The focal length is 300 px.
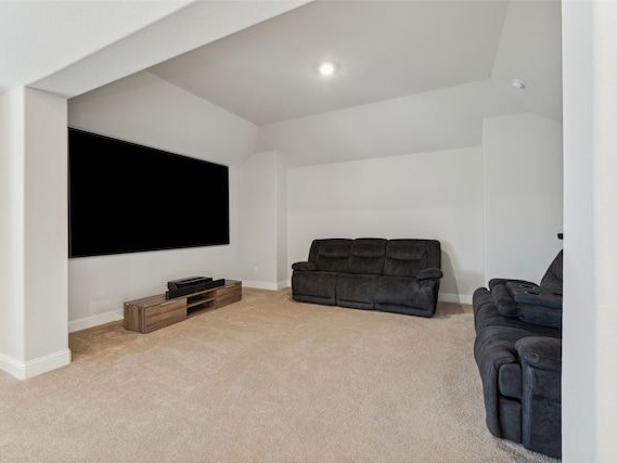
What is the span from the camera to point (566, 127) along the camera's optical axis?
812 millimetres

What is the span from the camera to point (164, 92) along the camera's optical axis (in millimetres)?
3438

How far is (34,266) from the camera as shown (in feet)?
7.47

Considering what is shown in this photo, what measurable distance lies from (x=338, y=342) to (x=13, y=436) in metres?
2.30

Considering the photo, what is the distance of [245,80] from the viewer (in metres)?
3.29

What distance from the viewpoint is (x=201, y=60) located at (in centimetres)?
287

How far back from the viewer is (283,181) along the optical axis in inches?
216

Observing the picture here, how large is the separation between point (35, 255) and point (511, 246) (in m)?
4.79

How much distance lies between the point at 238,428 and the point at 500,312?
1944mm

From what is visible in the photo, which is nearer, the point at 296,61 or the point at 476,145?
the point at 296,61

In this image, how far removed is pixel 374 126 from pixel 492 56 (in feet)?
5.39

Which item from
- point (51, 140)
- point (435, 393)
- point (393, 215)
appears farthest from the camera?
point (393, 215)

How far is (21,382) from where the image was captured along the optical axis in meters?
2.17

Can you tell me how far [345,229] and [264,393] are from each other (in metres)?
3.48

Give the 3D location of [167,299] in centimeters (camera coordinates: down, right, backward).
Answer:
(80, -165, -345)

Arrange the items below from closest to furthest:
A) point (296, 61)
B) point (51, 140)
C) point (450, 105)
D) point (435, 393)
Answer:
point (435, 393)
point (51, 140)
point (296, 61)
point (450, 105)

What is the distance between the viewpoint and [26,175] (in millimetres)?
2237

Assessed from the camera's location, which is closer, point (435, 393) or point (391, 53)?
point (435, 393)

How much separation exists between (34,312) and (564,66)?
3.34 meters

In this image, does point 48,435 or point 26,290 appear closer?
point 48,435

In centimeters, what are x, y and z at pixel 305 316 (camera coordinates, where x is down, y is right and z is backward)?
(107, -4, -373)

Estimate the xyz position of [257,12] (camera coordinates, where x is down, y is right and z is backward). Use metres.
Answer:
(-1.13, -0.26, -1.53)

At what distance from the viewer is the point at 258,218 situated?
5405 millimetres
